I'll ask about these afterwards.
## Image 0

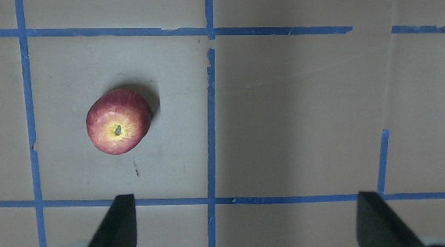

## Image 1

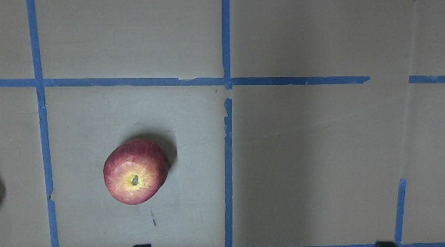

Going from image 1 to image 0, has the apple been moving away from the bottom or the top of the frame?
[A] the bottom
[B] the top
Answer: A
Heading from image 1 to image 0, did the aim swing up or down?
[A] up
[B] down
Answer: B
